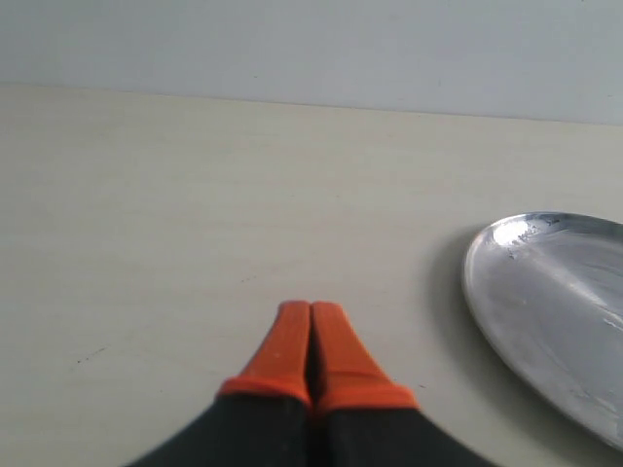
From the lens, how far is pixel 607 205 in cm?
51.4

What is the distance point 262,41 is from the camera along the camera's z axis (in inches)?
23.85

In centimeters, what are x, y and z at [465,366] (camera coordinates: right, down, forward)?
(10.4, 10.4, 32.4)

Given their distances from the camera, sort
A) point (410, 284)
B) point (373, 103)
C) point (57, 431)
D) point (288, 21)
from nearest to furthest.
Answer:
1. point (57, 431)
2. point (410, 284)
3. point (288, 21)
4. point (373, 103)

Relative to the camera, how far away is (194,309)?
0.341m

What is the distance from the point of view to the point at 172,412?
0.278m

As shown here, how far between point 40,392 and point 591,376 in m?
0.349

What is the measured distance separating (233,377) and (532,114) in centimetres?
58.6

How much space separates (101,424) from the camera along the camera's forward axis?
0.268 metres

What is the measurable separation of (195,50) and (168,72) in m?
0.047

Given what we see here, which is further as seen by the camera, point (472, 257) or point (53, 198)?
point (53, 198)

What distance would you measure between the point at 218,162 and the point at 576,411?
0.380 meters

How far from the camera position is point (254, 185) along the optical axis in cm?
48.0

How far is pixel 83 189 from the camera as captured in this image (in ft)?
1.469

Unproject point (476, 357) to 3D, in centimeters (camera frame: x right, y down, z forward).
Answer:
(11.4, 10.0, 33.0)

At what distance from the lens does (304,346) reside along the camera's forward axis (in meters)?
0.093

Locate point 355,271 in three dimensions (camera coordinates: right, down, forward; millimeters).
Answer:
(37, 49, 390)

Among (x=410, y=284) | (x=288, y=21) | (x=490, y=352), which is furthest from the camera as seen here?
(x=288, y=21)

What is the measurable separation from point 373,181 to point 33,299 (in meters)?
0.326

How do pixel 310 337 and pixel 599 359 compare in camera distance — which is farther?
pixel 599 359

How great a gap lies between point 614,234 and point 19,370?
0.493 meters

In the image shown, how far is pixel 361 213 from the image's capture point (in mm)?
459

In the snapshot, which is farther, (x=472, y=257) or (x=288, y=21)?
(x=288, y=21)
